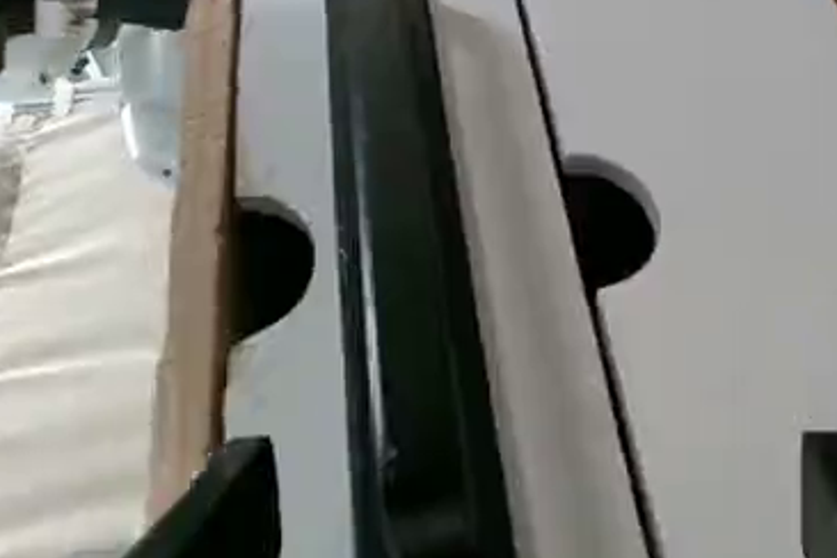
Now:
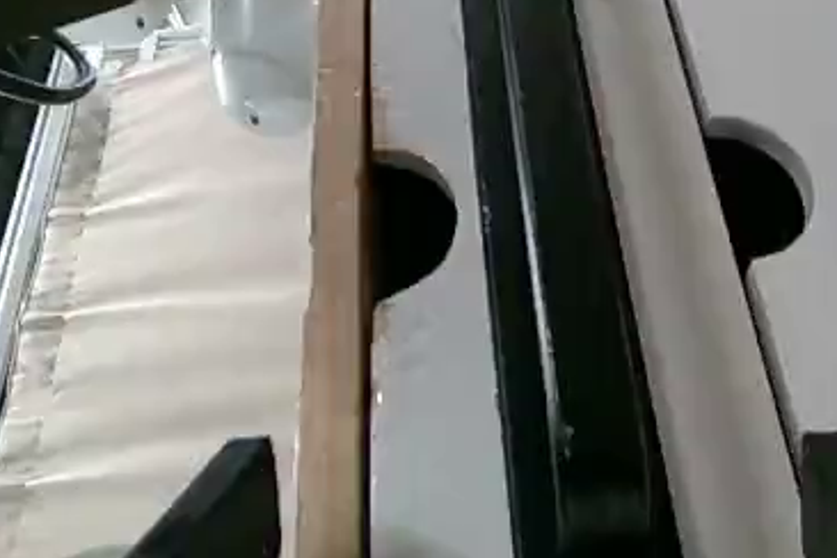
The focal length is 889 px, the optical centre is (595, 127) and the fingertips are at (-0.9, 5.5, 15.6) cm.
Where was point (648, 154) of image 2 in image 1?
[503, 191]
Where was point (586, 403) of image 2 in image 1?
[412, 425]
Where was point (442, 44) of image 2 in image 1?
[310, 92]
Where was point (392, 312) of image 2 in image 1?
[246, 354]
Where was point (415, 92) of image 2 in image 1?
[279, 140]
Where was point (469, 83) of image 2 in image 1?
[332, 129]
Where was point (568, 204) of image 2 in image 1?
[407, 241]
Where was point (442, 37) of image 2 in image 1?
[310, 86]
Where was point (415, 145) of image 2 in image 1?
[276, 191]
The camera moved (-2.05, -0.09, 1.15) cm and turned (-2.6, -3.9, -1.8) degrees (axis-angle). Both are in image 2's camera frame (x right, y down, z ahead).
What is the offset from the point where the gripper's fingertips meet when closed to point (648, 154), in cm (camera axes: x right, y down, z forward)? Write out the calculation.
Same point in image 1: (503, 191)
Lens distortion: small
Corrected for the turn = (503, 191) rotated by (2.6, 3.9, 1.8) degrees = (563, 148)
Parallax in x = 563 − 648 = -85 px
Pixels from centre = 563 − 595 = -32 px
Depth = (focal length × move right − pixels from centre × move ahead) / parallax = (889 × (-2.05) − (-32) × 1.15) / (-85) = (-1822.45 − (-36.8)) / (-85) = -1785.65 / (-85) = 21.0 cm
Right of the camera = (x − centre x) × depth / focal length = (648 − 595) × 21.0 / 889 = 1.3 cm
Down from the camera = (y − centre y) × depth / focal length = (154 − 127) × 21.0 / 889 = 0.6 cm
From the fingertips = (right, down, depth) − fingertips = (1.3, 0.6, 21.0) − (-0.9, 5.5, 15.6) = (2.2, -4.9, 5.4) cm
Would closing now pinch that exact spot? no
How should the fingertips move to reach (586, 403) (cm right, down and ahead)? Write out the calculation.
Same point in image 1: (412, 425)
Lens distortion: small
Corrected for the turn = (412, 425) rotated by (2.6, 3.9, 1.8) degrees = (468, 373)
Parallax in x = 468 − 586 = -118 px
Pixels from centre = 468 − 595 = -127 px
Depth = (focal length × move right − pixels from centre × move ahead) / parallax = (889 × (-2.05) − (-127) × 1.15) / (-118) = (-1822.45 − (-146.05)) / (-118) = -1676.4 / (-118) = 14.2 cm
Right of the camera = (x − centre x) × depth / focal length = (586 − 595) × 14.2 / 889 = -0.1 cm
Down from the camera = (y − centre y) × depth / focal length = (403 − 127) × 14.2 / 889 = 4.4 cm
From the fingertips = (right, down, depth) − fingertips = (-0.1, 4.4, 14.2) − (-0.9, 5.5, 15.6) = (0.8, -1.1, -1.4) cm
Would closing now pinch that exact spot? maybe
